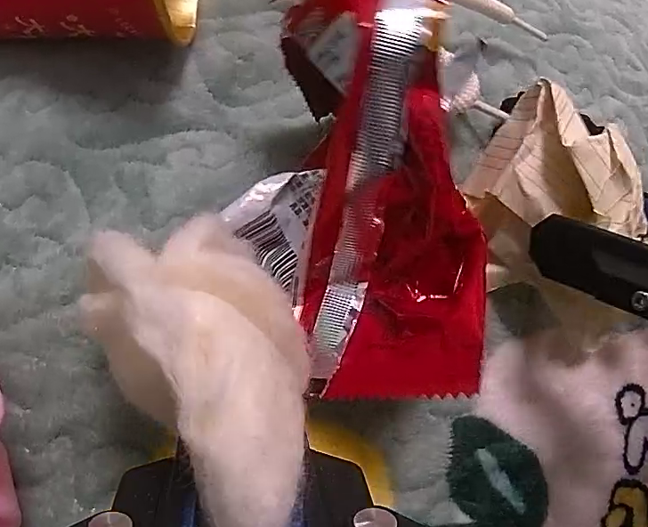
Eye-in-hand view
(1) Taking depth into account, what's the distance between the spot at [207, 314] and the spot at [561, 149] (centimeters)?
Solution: approx. 11.1 cm
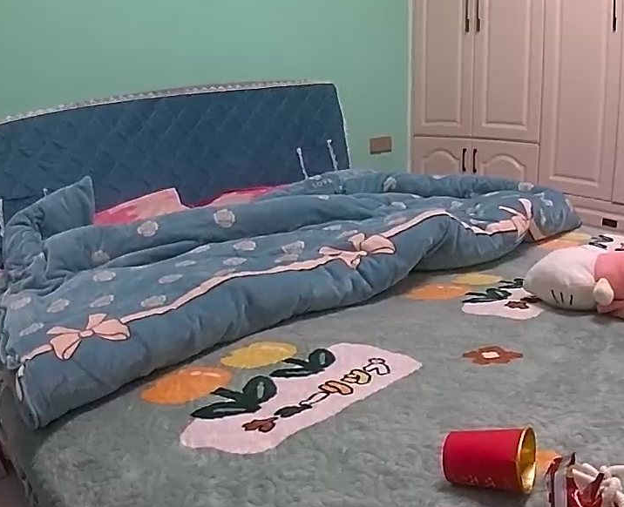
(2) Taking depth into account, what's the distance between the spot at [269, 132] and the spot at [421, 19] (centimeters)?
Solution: approx. 121.4 cm
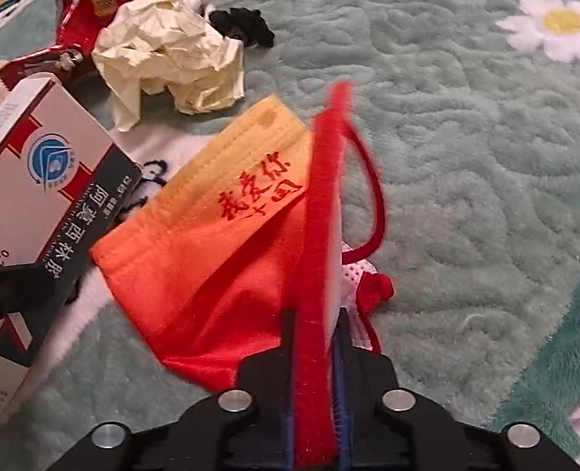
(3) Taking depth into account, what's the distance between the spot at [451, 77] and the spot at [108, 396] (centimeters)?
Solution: approx. 19.6 cm
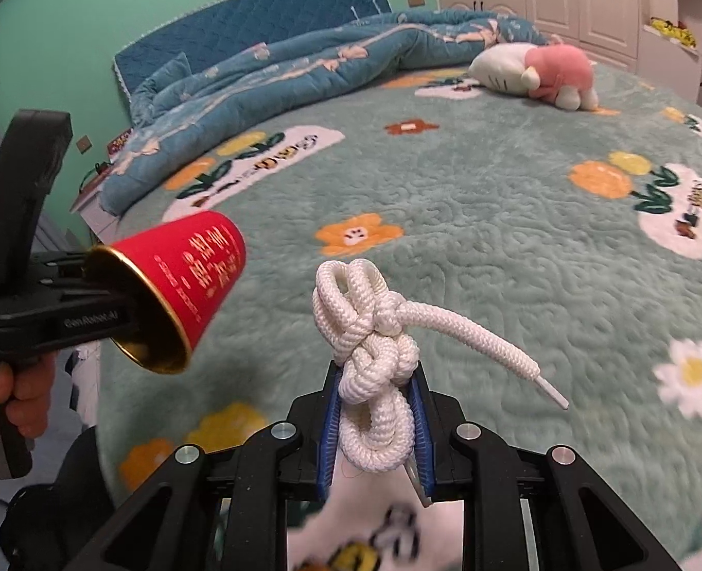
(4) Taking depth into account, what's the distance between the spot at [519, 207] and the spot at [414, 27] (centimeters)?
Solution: approx. 74.1 cm
